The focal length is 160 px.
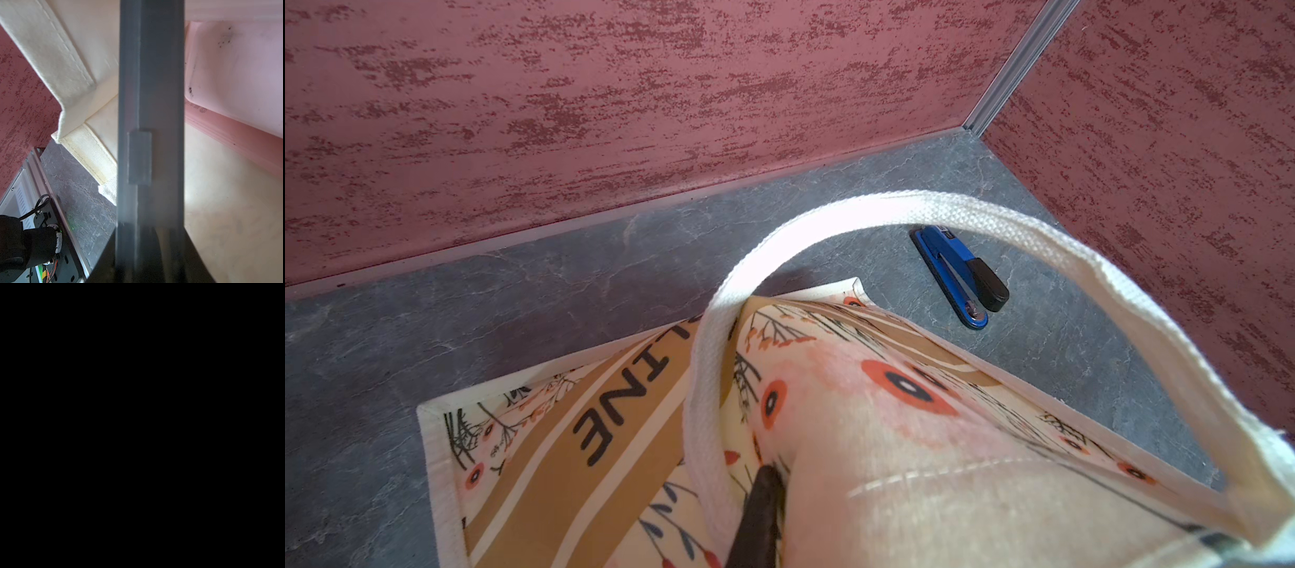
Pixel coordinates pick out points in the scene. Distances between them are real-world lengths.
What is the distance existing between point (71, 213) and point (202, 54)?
0.381m

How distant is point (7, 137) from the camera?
48.3cm

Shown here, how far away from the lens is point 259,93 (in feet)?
0.481

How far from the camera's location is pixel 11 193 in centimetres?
52.8

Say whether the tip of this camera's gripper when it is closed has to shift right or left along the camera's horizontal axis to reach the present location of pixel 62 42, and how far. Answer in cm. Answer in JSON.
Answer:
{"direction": "left", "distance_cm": 5.1}

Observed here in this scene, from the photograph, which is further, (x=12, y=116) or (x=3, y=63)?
(x=12, y=116)

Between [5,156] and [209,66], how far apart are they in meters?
0.612

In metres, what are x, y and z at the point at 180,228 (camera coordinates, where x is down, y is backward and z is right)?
(0.029, -0.057, 0.014)

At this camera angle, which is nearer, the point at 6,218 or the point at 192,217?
the point at 192,217

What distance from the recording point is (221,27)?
6.36 inches

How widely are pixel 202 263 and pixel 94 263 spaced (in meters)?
0.043

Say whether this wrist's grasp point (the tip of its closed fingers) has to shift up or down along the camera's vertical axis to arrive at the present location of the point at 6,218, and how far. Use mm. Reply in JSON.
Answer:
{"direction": "down", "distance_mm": 74}

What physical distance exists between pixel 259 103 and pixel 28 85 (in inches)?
21.41

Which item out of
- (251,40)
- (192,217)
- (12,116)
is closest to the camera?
(251,40)

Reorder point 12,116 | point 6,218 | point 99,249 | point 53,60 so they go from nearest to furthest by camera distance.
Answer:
point 99,249, point 53,60, point 6,218, point 12,116

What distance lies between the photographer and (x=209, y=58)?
0.175 metres

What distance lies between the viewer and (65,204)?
38.5 centimetres

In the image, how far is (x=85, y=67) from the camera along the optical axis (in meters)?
0.106

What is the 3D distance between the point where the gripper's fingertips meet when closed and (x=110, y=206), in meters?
0.237

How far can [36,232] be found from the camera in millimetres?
318

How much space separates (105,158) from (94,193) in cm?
19.7

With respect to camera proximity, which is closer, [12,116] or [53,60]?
[53,60]

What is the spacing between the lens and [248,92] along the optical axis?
15.3 cm

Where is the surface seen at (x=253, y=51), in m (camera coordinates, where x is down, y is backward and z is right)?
(-0.078, -0.143, 0.105)

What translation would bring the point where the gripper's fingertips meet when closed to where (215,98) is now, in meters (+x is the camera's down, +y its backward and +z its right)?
(-0.095, -0.083, 0.081)

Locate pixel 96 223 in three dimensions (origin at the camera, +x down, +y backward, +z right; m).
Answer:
(0.152, -0.322, -0.091)

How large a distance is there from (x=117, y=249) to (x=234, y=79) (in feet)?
0.571
